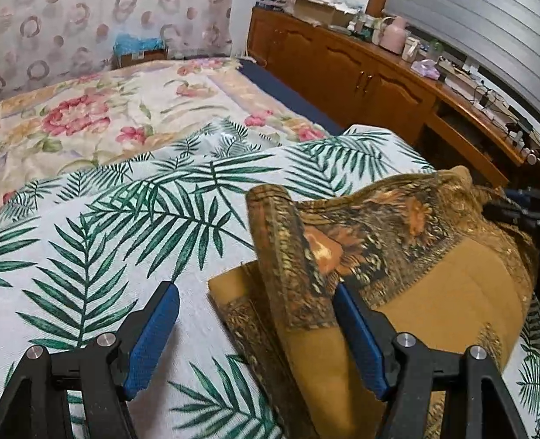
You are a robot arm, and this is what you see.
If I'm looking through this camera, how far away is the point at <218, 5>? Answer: Depth: 138.9 centimeters.
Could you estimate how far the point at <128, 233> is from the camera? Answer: The depth is 15.3 centimeters.
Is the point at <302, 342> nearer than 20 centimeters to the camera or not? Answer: Yes
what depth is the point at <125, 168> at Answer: Somewhere near 44.2 centimeters.
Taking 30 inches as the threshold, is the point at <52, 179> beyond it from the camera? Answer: No
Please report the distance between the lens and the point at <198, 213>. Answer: Its depth is about 17.5 centimeters.
